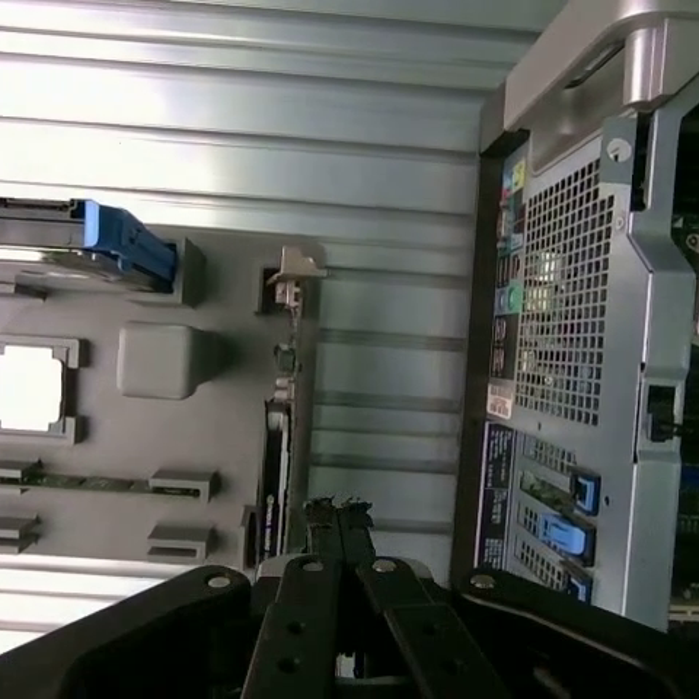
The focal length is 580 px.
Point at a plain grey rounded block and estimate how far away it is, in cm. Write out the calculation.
Pixel: (165, 360)
Endpoints: (165, 398), (170, 325)
Apparent span = sqrt((170 - 165)^2 + (398 - 325)^2) = 73 px
Real span ≈ 2.8 cm
Depth = focal length * real span / apparent span = 580 * 2.8 / 73 = 22.2 cm
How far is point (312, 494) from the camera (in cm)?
36.9
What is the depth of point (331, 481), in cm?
36.9
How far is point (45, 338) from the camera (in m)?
0.344
